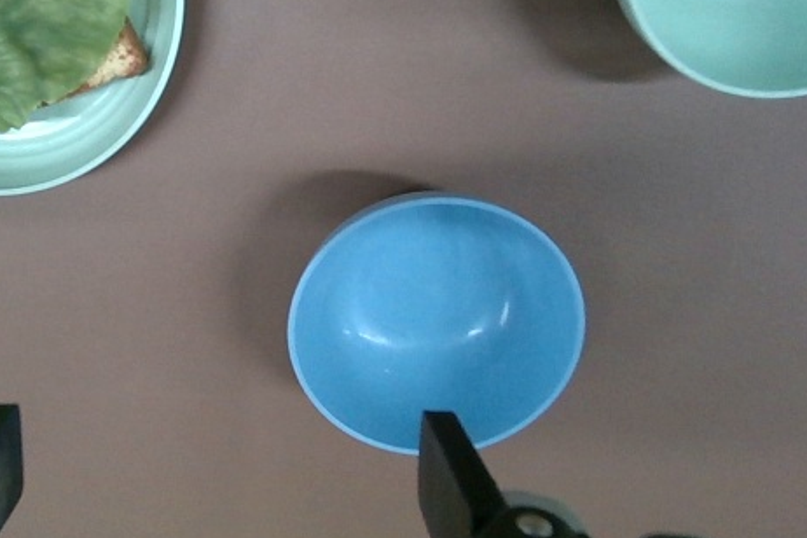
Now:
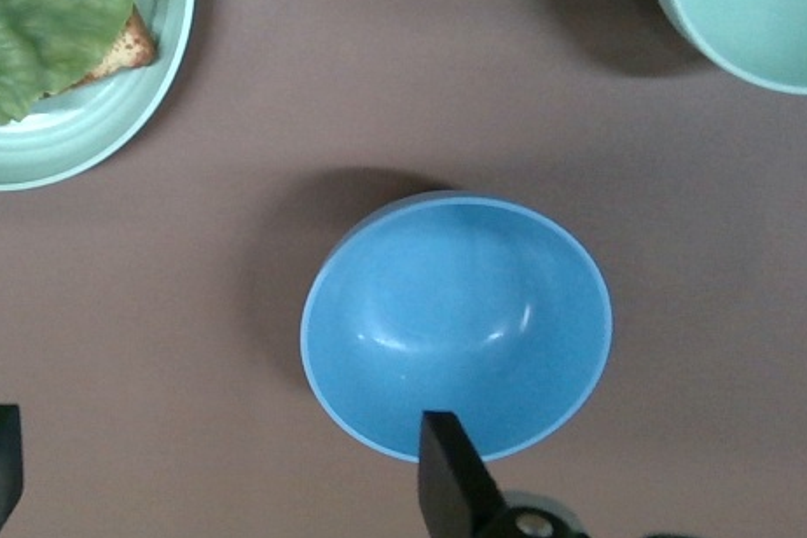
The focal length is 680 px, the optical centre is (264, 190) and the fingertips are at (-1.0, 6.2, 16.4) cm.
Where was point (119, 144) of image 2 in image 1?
[114, 149]
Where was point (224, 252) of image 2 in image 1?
[215, 252]
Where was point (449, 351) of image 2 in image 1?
[432, 347]
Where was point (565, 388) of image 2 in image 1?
[542, 381]
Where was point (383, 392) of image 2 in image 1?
[369, 385]
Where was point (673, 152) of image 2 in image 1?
[643, 153]
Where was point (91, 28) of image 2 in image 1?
[86, 40]
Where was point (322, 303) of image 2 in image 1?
[308, 301]
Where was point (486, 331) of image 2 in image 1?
[467, 327]
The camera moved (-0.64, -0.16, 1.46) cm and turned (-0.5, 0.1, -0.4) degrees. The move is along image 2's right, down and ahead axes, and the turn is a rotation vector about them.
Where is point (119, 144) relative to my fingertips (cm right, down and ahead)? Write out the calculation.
In image 1: (114, 149)
Lens distortion: small
Without the rotation = (114, 149) rotated by (0.5, -0.1, 0.4) degrees = (113, 142)
Shift in x = 113 - 119 = -6 px, too small to triangulate
Estimated depth ≈ 30.5 cm
Right of the camera = (x - centre x) · depth / focal length = (119 - 264) · 30.5 / 680 = -6.5 cm
Down from the camera = (y - centre y) · depth / focal length = (144 - 190) · 30.5 / 680 = -2.1 cm
From the fingertips = (right, down, depth) - fingertips = (-6.5, -2.1, 30.5) - (-1.0, 6.2, 16.4) = (-5.5, -8.3, 14.1) cm
Between the fingers? no
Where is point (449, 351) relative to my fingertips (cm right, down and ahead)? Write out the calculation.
In image 1: (432, 347)
Lens distortion: small
Without the rotation = (432, 347) rotated by (0.5, -0.1, 0.4) degrees = (429, 342)
Shift in x = 429 - 449 = -20 px
Pixels from centre = 429 - 264 = 165 px
Depth = (focal length · move right - pixels from centre · move ahead) / shift = (680 · (-0.64) - 165 · 1.46) / (-20) = (-435.2 - 240.9) / (-20) = -676.1 / (-20) = 33.8 cm
Right of the camera = (x - centre x) · depth / focal length = (449 - 264) · 33.8 / 680 = 9.2 cm
Down from the camera = (y - centre y) · depth / focal length = (351 - 190) · 33.8 / 680 = 8.0 cm
From the fingertips = (right, down, depth) - fingertips = (9.2, 8.0, 33.8) - (-1.0, 6.2, 16.4) = (10.2, 1.8, 17.4) cm
Between the fingers? no
